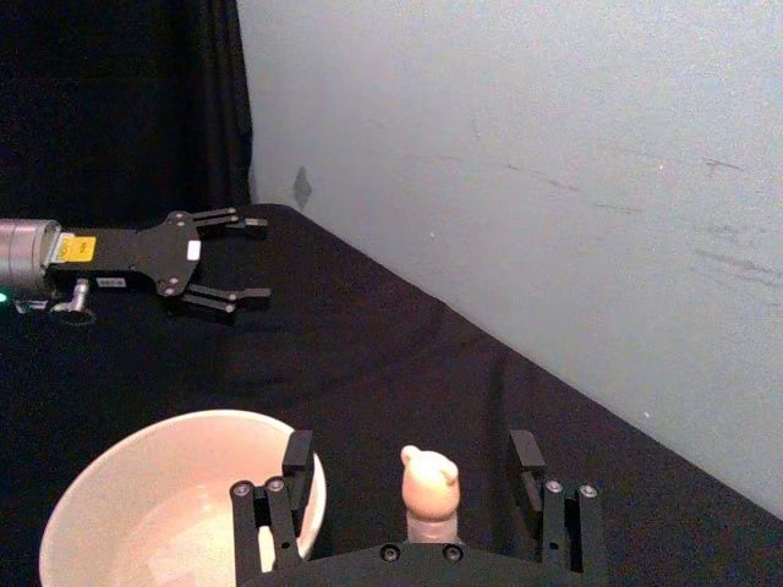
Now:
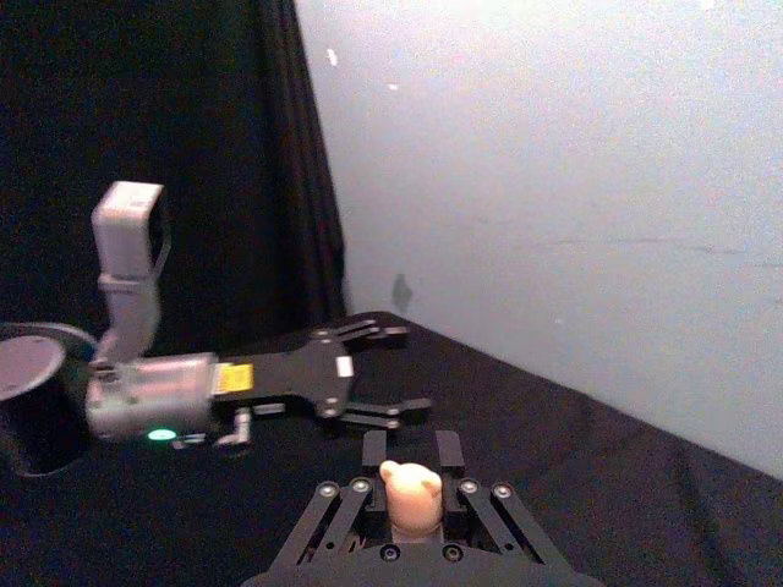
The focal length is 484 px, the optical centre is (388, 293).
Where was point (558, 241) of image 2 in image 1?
[440, 156]
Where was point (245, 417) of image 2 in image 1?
[82, 288]
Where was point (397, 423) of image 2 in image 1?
[233, 308]
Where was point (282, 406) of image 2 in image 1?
[122, 281]
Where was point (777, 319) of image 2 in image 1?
[594, 253]
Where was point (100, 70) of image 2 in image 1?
out of view
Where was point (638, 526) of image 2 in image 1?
[447, 414]
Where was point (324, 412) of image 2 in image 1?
[165, 291]
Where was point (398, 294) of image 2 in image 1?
[299, 188]
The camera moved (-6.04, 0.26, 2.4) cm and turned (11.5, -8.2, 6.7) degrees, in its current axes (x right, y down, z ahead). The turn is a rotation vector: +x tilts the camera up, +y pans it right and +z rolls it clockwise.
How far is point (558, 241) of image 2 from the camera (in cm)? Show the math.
Match in image 1: (440, 156)
Lens distortion: small
Without the rotation = (440, 156) rotated by (-11.5, 8.2, -6.7) degrees = (498, 246)
Shift in x = 498 − 558 = -60 px
Pixels from centre = 498 − 388 = 110 px
Depth = (focal length × move right − pixels from centre × move ahead) ÷ shift = (484 × (-6.04) − 110 × 2.4) ÷ (-60) = (-2923.36 − 264) ÷ (-60) = -3187.36 ÷ (-60) = 53.1 cm
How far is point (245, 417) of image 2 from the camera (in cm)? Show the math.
Match in image 1: (82, 288)
Lens distortion: small
Without the rotation = (82, 288) rotated by (-11.5, 8.2, -6.7) degrees = (172, 413)
Shift in x = 172 − 245 = -73 px
Pixels from centre = 172 − 388 = -216 px
Depth = (focal length × move right − pixels from centre × move ahead) ÷ shift = (484 × (-6.04) − (-216) × 2.4) ÷ (-73) = (-2923.36 − (-518.4)) ÷ (-73) = -2404.96 ÷ (-73) = 32.9 cm
